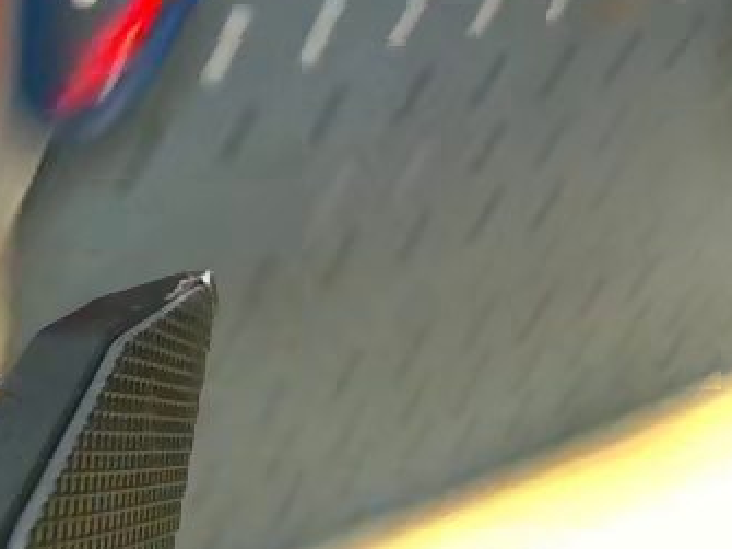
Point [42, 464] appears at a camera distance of 0.066 m.
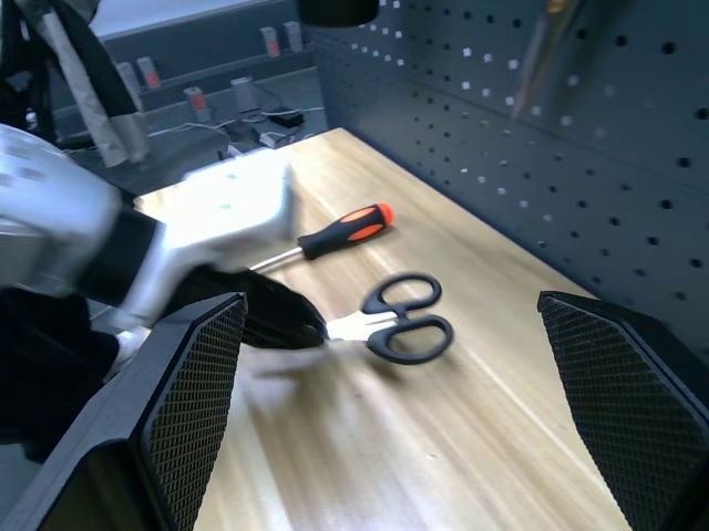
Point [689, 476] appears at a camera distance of 0.061 m.
